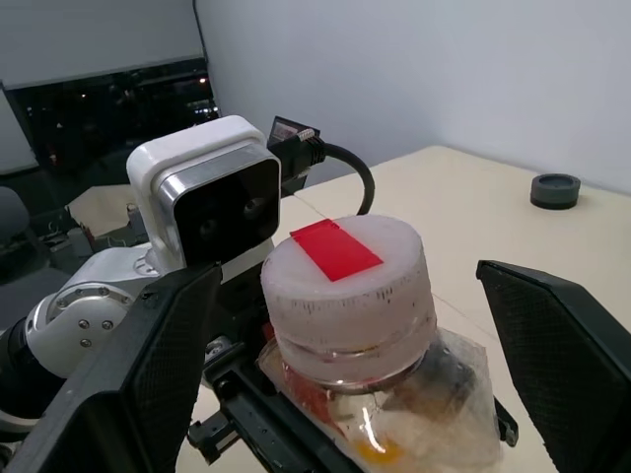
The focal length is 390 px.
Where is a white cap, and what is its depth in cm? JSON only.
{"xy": [353, 330], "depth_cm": 9.0}
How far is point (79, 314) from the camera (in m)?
0.21
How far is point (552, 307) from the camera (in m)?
0.07
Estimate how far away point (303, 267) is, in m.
0.10
